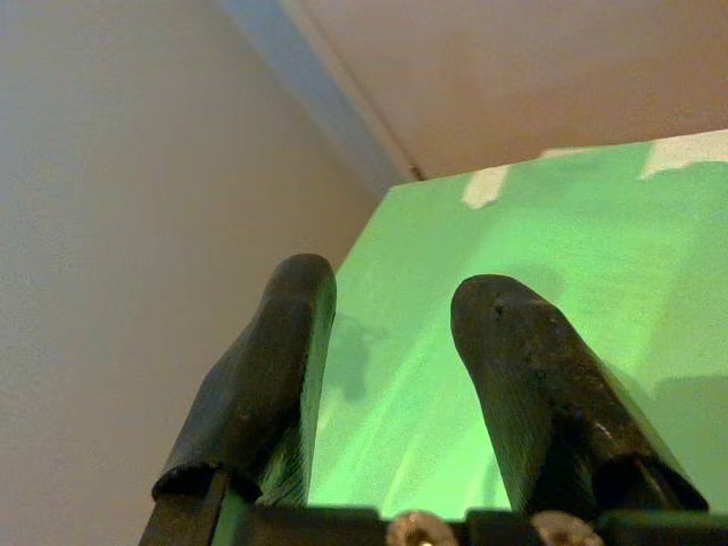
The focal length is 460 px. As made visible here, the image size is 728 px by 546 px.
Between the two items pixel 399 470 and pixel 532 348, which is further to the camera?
pixel 399 470

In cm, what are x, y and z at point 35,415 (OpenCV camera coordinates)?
(-35.6, 16.2, 49.9)

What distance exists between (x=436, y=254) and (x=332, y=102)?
61.2 cm

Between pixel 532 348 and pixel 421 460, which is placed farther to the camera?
pixel 421 460

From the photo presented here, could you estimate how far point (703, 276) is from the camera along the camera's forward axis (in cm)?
23.6

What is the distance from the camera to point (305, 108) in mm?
909

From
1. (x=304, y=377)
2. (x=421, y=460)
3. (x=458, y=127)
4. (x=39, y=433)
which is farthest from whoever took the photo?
(x=458, y=127)

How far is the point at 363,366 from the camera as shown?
0.331m

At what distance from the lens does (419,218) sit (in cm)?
42.0

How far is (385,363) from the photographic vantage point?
1.055 ft

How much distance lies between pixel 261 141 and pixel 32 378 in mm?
536

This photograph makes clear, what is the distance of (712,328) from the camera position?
218 mm

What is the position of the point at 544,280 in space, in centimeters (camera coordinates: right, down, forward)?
(11.4, 0.9, 29.3)

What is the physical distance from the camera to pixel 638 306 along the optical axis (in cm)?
24.5

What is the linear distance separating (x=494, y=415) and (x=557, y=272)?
0.234 meters

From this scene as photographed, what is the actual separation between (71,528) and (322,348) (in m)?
0.583

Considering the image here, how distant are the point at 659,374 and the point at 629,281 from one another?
0.196 ft

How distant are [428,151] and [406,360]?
680 mm

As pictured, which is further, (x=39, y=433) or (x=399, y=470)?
(x=39, y=433)

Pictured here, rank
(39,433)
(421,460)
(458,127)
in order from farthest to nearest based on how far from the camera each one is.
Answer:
1. (458,127)
2. (39,433)
3. (421,460)

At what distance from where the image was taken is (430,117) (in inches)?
34.32

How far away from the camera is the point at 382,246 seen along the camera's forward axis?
0.425 m

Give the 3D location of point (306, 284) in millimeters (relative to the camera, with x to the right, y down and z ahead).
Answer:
(-10, 3, 83)
